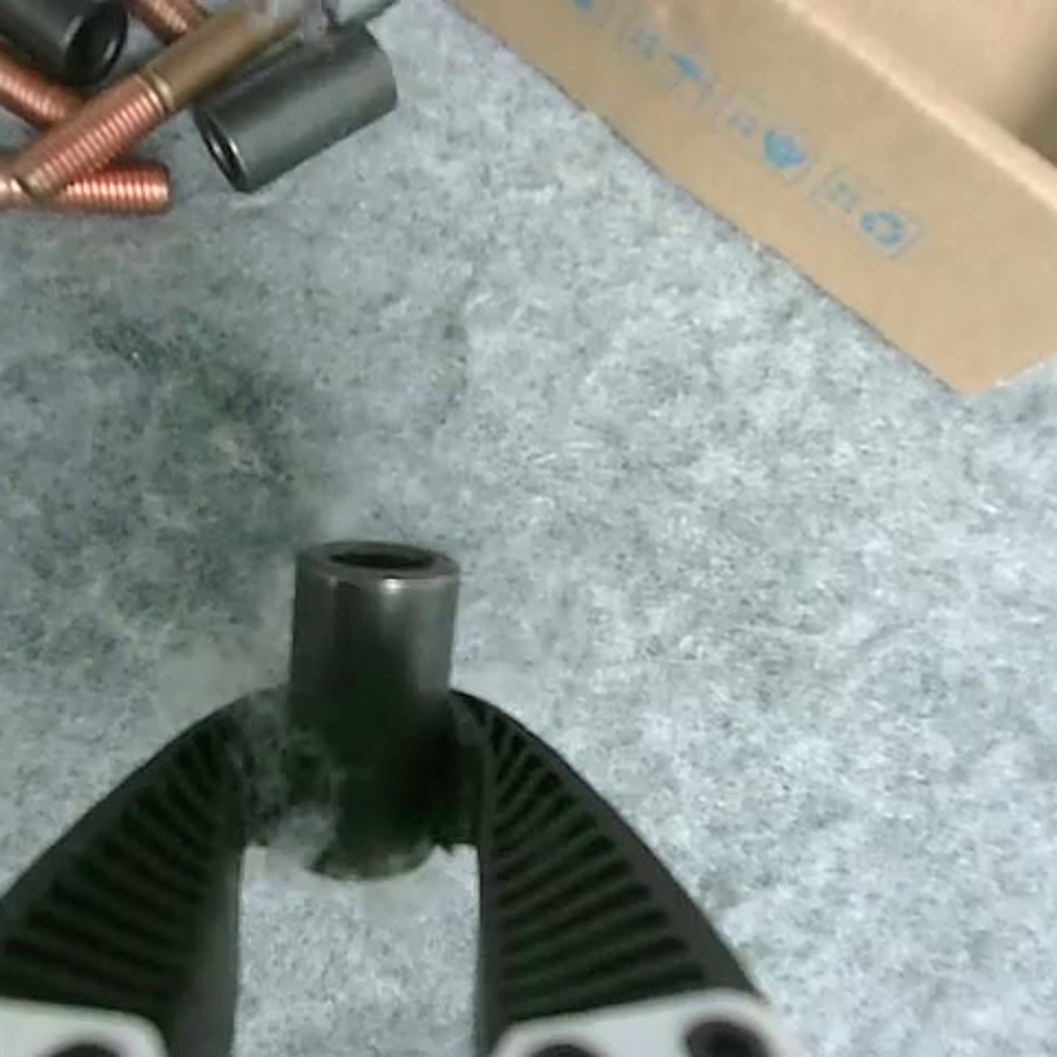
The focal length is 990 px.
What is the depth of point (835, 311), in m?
0.21
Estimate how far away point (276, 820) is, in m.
0.11
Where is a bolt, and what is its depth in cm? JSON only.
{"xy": [120, 115], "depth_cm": 17.6}
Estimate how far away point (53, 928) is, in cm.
8.5
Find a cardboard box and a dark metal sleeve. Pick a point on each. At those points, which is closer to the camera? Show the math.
Cardboard box: at (903, 144), depth ≈ 16.2 cm
Dark metal sleeve: at (331, 86), depth ≈ 18.6 cm
Compare the depths: 16.2 < 18.6
Closer: cardboard box
